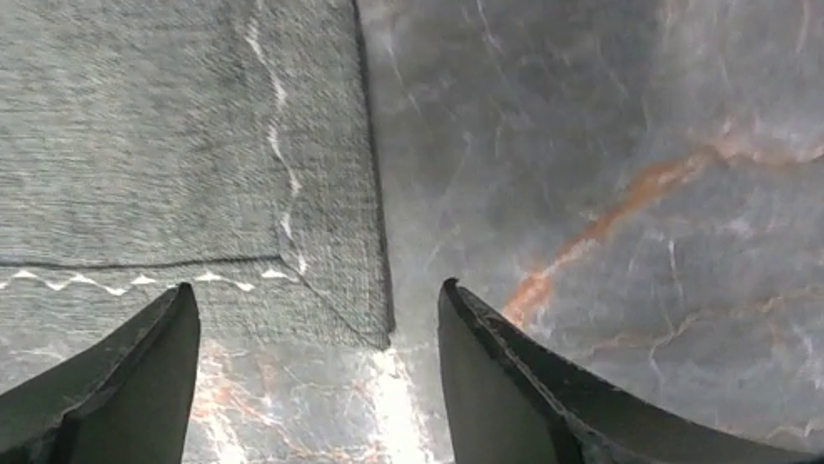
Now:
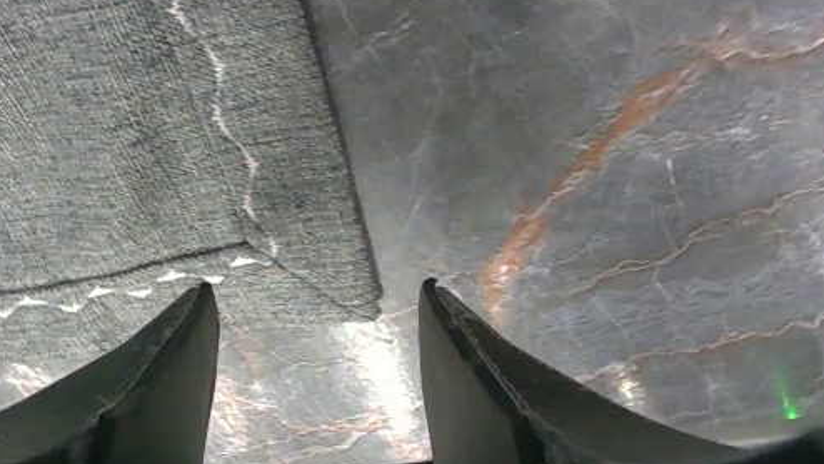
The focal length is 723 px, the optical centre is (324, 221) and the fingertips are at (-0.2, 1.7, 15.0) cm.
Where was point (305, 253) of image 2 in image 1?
[330, 275]
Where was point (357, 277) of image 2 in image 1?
[373, 306]
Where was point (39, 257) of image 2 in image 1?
[97, 240]
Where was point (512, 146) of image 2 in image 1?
[528, 206]
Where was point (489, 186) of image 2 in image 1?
[503, 241]
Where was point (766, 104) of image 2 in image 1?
[764, 204]
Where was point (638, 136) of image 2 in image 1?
[643, 215]
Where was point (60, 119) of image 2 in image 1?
[140, 119]
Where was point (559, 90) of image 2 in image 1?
[575, 162]
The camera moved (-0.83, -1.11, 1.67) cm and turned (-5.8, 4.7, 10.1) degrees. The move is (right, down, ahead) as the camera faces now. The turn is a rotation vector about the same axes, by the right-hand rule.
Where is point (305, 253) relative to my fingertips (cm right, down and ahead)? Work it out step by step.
Same point in image 1: (330, 275)
Lens distortion: small
Corrected for the turn = (330, 275) rotated by (5.8, -4.7, -10.1) degrees = (274, 205)
Disparity in y = 205 − 253 = -48 px
Pixels from centre = 205 − 221 = -16 px
Depth = (focal length × move down − pixels from centre × move ahead) / disparity = (723 × (-1.11) − (-16) × 1.67) / (-48) = (-802.53 − (-26.72)) / (-48) = -775.81 / (-48) = 16.2 cm
Right of the camera = (x − centre x) × depth / focal length = (305 − 324) × 16.2 / 723 = -0.4 cm
Down from the camera = (y − centre y) × depth / focal length = (253 − 221) × 16.2 / 723 = 0.7 cm
From the fingertips = (right, down, depth) − fingertips = (-0.4, 0.7, 16.2) − (-0.2, 1.7, 15.0) = (-0.2, -1.0, 1.2) cm
Is that point where the fingertips would close? no
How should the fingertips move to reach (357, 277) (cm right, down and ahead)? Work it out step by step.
Same point in image 1: (373, 306)
Lens distortion: small
Corrected for the turn = (373, 306) rotated by (5.8, -4.7, -10.1) degrees = (321, 228)
Disparity in y = 228 − 277 = -49 px
Pixels from centre = 228 − 221 = 7 px
Depth = (focal length × move down − pixels from centre × move ahead) / disparity = (723 × (-1.11) − 7 × 1.67) / (-49) = (-802.53 − 11.69) / (-49) = -814.22 / (-49) = 16.6 cm
Right of the camera = (x − centre x) × depth / focal length = (357 − 324) × 16.6 / 723 = 0.8 cm
Down from the camera = (y − centre y) × depth / focal length = (277 − 221) × 16.6 / 723 = 1.3 cm
From the fingertips = (right, down, depth) − fingertips = (0.8, 1.3, 16.6) − (-0.2, 1.7, 15.0) = (1.0, -0.4, 1.6) cm
Is that point where the fingertips would close? maybe
